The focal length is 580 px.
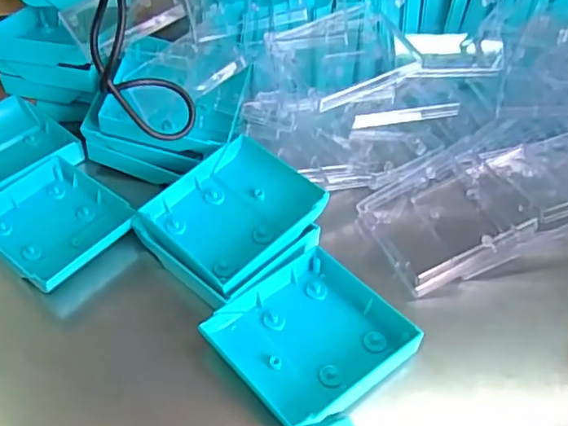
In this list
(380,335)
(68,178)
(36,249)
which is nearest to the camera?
(380,335)

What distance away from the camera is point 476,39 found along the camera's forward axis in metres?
0.546

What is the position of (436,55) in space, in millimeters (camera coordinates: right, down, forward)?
(138, -145, 578)

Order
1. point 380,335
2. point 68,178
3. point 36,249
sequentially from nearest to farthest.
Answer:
point 380,335 → point 36,249 → point 68,178

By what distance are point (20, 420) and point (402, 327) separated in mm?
269

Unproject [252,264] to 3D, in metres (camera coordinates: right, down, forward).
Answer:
(-0.025, 0.038, 0.431)

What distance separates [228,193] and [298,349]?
147 mm

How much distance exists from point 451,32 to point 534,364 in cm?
31.0

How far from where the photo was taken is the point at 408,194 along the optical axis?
506 mm

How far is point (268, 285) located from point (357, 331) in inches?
2.82

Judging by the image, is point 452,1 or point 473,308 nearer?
point 473,308

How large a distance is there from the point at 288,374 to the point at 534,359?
0.171 m

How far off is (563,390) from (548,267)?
118mm

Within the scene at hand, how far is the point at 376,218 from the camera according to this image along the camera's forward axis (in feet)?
1.617

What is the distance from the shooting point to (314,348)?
409mm

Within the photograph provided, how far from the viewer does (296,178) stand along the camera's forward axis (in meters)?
0.475

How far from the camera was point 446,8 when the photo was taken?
562 mm

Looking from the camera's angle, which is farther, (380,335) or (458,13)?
(458,13)

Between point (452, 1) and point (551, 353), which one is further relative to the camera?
point (452, 1)

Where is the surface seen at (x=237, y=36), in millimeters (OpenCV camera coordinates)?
(-44, -158, 536)

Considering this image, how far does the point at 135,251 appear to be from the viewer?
0.484 m

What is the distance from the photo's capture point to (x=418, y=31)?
57.6 cm

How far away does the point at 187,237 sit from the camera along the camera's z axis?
1.516 ft
